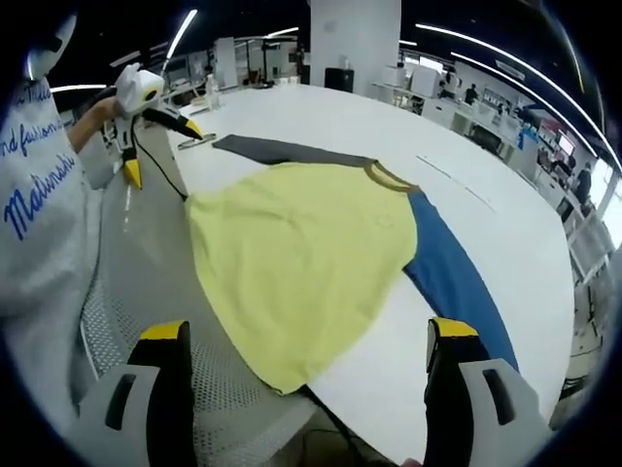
**Could you check if the surface at (187, 186) is closer to the camera than 7.6 in?
(A) Yes (B) No**
B

**Taking depth into account, what's the distance between the surface at (249, 78) and the surface at (187, 186)?
(A) 172 in (B) 245 in**
B

**At what distance from the camera does the surface at (249, 78) appear?
(A) 63 in (B) 179 in (C) 106 in**
B

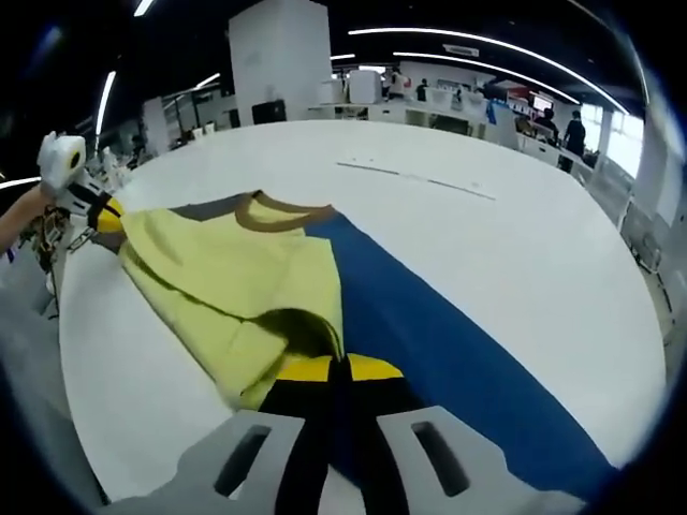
**Could you check if the surface at (188, 117) is closer to the camera than 340 in?
(A) No (B) Yes**
B

**Taking depth into account, what's the distance between the surface at (451, 81) and the surface at (193, 116)?
(A) 138 in (B) 273 in (C) 194 in**
B

**At what distance from the camera does the surface at (193, 116) appear?
(A) 87 in (B) 162 in**
B

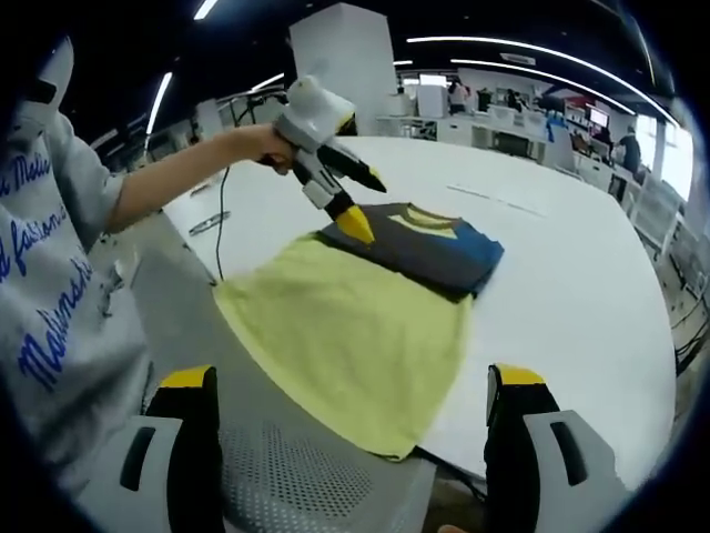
**Could you check if the surface at (296, 213) is closer to the camera than 50 in?
(A) No (B) Yes**
B

**Taking depth into account, what's the distance between the surface at (464, 199) and the surface at (293, 188)?
(A) 20 in (B) 29 in (C) 14 in (D) 10 in**
A

**At what distance from the camera does the surface at (415, 251) appear?
(A) 15 in (B) 66 in (C) 32 in (D) 7 in**
A

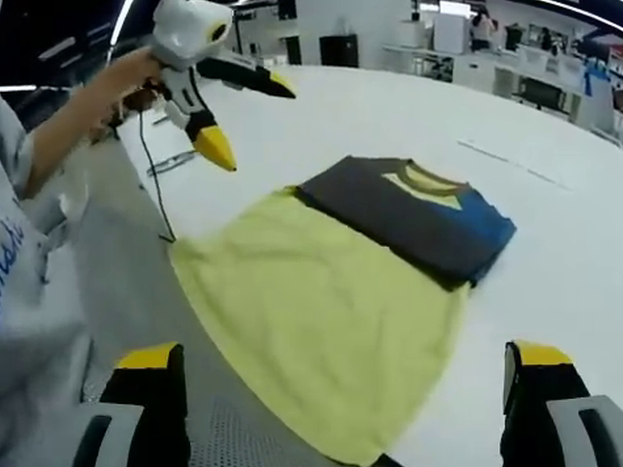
**Could you check if the surface at (415, 156) is closer to the camera than 9 in?
(A) No (B) Yes**
A

**Taking depth into account, what's the distance between the surface at (230, 421) and the surface at (476, 436)?
(A) 2 in (B) 5 in (C) 9 in (D) 3 in**
C

**At what distance from the camera does the surface at (230, 421) appear?
(A) 8 in (B) 12 in (C) 18 in**
A

